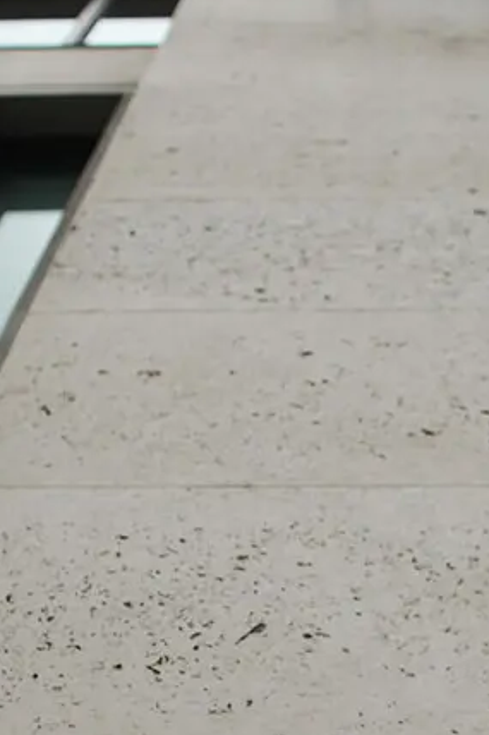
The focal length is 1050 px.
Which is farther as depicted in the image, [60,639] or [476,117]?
[476,117]

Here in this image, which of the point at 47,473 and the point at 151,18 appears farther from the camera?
the point at 151,18

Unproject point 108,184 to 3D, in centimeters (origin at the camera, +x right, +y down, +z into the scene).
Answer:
(-71, -95, 580)

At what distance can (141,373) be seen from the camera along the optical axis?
4.34 m

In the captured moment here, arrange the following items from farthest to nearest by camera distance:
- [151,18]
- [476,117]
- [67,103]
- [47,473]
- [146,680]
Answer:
[151,18]
[67,103]
[476,117]
[47,473]
[146,680]

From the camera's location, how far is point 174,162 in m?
6.07

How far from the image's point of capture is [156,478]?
3.81 m

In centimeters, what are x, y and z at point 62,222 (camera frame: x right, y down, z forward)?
(-114, -89, 686)

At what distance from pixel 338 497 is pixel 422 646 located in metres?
0.75

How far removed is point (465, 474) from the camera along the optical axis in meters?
3.76

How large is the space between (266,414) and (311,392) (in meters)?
0.23

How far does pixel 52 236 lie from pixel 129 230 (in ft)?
6.73

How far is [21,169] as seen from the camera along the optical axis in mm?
8326

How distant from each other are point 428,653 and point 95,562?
114 centimetres

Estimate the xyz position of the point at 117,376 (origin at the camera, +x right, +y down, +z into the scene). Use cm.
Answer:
(-51, 5, 431)

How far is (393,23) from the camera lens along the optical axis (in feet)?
27.5

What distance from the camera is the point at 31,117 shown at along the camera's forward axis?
335 inches

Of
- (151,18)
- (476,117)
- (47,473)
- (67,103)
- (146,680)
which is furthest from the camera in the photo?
(151,18)

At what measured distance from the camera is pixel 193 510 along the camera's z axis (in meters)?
3.66

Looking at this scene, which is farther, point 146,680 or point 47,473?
point 47,473

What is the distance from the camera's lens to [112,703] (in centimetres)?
294

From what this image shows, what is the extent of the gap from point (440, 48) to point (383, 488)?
4933 mm

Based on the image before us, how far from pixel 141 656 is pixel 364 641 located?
68 centimetres
